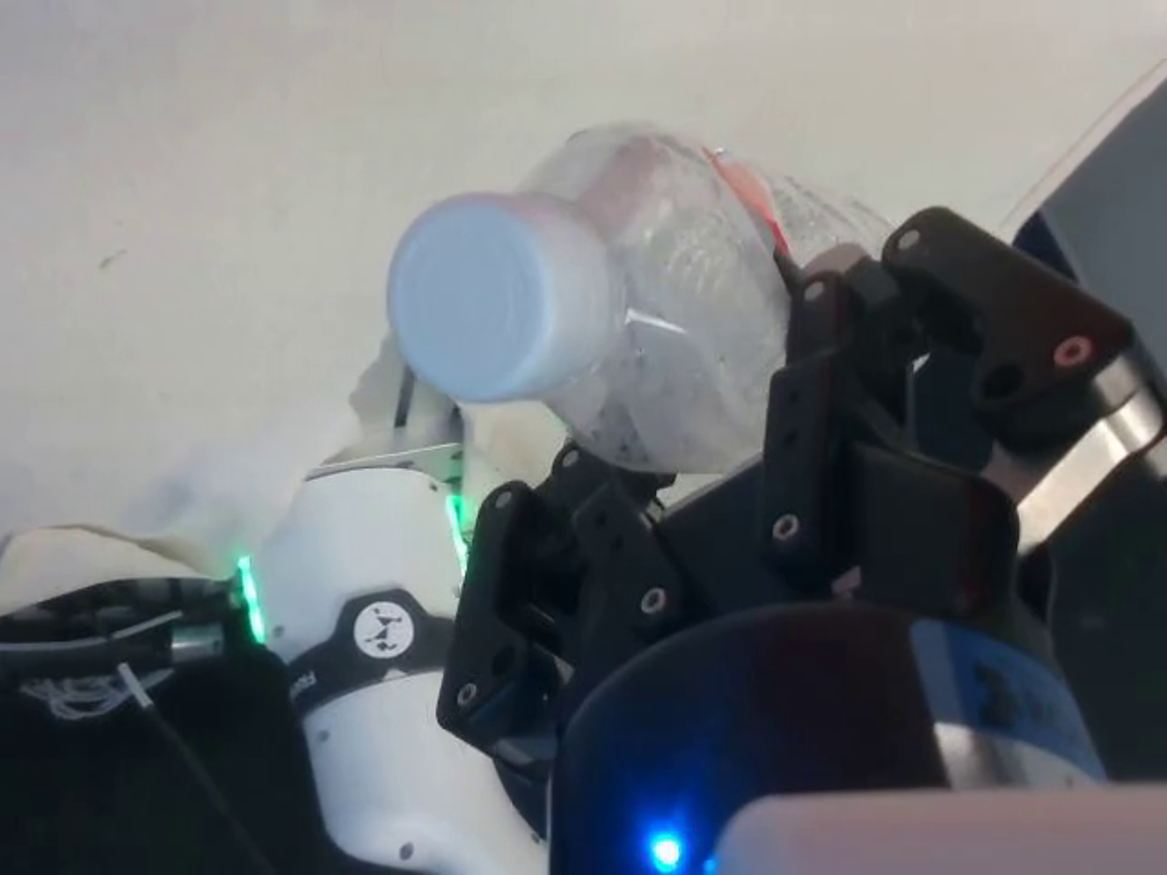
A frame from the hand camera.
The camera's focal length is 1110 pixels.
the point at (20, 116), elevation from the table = 0 millimetres
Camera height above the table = 344 millimetres
